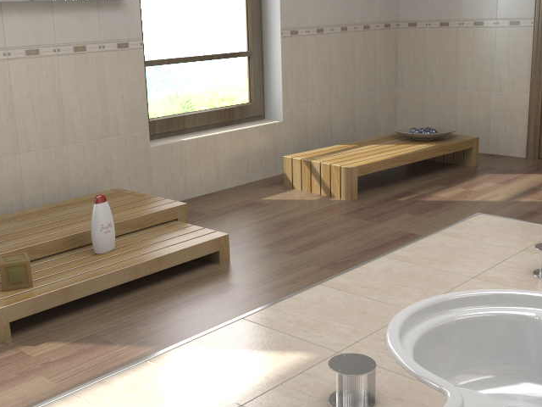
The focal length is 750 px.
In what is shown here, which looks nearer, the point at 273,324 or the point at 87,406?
the point at 87,406

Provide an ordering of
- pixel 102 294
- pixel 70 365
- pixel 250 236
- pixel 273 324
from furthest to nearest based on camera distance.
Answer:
pixel 250 236
pixel 102 294
pixel 273 324
pixel 70 365

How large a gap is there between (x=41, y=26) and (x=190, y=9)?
4.17ft

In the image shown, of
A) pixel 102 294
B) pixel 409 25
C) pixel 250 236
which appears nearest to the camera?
pixel 102 294

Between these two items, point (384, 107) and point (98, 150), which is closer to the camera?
point (98, 150)

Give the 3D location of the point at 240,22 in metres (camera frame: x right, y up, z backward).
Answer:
(-0.22, 1.30, -5.43)

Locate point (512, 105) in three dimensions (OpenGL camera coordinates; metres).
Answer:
(1.90, 0.77, -6.00)

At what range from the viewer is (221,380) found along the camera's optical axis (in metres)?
2.55

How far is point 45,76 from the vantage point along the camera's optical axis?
4.13m

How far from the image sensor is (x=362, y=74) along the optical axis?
6279 millimetres

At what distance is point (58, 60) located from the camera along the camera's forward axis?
13.7 feet

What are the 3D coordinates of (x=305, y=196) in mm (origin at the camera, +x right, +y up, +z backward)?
(228, 48, -5022)

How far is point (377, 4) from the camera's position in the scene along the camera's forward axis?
6.29 m

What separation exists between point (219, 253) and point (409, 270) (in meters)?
0.92

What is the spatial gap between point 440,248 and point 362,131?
2661 mm

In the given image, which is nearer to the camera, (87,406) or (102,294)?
(87,406)

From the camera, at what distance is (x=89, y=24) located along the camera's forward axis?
4285 mm

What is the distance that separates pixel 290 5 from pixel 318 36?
1.29 feet

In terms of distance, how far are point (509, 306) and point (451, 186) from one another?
2.04 m

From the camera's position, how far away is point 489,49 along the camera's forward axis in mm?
6034

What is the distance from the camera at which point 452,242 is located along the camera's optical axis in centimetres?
397

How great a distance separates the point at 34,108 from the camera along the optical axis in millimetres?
4106

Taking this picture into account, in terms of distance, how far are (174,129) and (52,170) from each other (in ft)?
3.49
